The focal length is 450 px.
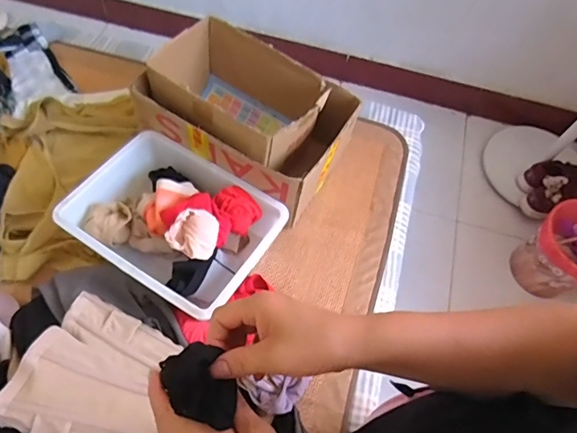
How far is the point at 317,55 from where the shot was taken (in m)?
1.71

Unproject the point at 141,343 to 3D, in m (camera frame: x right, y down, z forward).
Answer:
(-0.249, 0.214, 0.754)

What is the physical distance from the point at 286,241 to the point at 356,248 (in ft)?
0.49

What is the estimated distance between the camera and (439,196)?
1556mm

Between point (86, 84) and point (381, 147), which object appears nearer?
point (381, 147)

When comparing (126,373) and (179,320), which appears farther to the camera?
(179,320)

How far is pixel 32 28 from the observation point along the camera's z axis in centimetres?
115.8

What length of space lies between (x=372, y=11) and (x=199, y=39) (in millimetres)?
881

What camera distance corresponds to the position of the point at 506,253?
1.55 meters

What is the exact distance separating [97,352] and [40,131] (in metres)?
0.56

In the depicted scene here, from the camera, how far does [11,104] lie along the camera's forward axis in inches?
40.49

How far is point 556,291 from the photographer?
1.35 metres

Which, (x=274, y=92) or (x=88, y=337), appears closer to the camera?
(x=88, y=337)

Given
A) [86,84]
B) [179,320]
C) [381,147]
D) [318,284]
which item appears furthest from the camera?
[86,84]

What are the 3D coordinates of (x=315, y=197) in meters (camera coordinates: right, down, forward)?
(0.057, -0.041, 0.998)

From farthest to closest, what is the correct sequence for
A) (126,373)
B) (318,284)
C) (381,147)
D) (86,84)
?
(86,84), (381,147), (318,284), (126,373)

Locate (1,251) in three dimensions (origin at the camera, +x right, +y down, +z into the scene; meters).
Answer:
(-0.560, 0.068, 0.854)

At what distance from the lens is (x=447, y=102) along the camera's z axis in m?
1.72

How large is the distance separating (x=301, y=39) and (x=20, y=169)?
1.17 metres

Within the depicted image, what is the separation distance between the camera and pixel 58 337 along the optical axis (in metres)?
0.69

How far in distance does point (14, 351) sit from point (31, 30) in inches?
33.47

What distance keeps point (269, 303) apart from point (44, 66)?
3.424 feet

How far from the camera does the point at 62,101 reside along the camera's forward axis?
1.05 m
